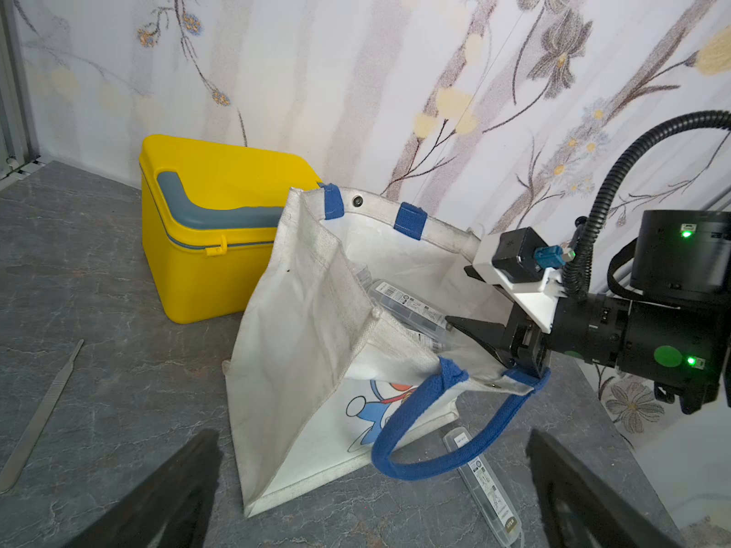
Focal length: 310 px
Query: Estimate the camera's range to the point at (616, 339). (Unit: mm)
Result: The camera is 231 mm from the point at (616, 339).
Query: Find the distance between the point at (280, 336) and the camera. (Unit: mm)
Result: It's roughly 285 mm from the lens.
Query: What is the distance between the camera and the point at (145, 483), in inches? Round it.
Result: That's 3 in.
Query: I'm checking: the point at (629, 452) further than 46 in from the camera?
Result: No.
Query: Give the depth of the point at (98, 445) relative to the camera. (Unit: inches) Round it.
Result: 11 in from the camera.
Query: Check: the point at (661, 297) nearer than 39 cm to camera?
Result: Yes.
